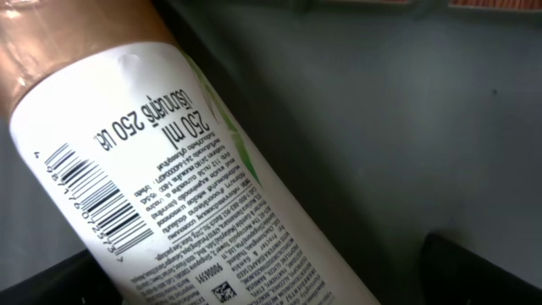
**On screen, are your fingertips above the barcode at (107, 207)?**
No.

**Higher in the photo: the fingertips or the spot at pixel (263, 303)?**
The fingertips are higher in the photo.

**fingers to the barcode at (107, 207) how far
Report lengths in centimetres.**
5.4 centimetres from the fingertips.

